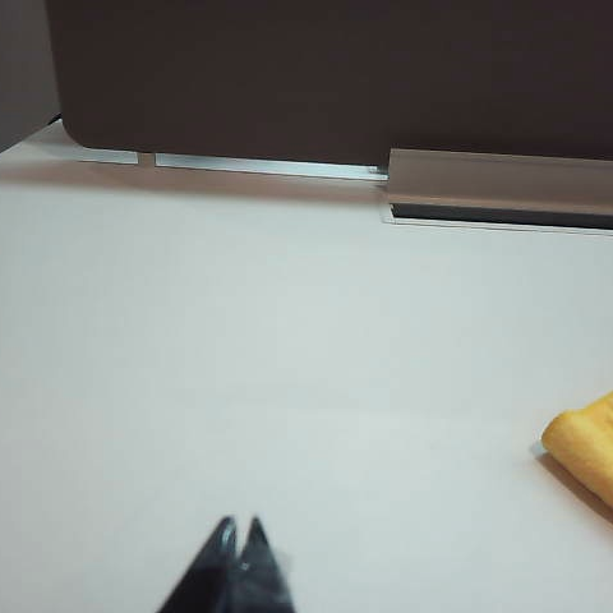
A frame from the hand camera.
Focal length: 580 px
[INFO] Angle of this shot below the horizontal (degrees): 29°
